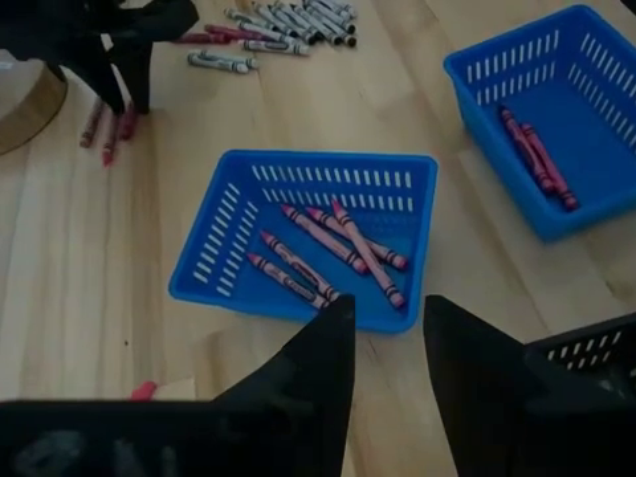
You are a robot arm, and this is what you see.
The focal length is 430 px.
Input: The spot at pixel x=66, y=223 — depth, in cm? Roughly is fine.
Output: 41 cm.
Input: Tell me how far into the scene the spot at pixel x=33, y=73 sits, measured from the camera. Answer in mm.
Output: 482 mm.
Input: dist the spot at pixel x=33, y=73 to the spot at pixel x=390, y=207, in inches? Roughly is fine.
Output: 17 in.
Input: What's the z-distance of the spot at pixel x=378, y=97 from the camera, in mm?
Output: 380 mm.
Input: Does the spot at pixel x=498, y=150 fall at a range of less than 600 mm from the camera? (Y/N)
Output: Y.
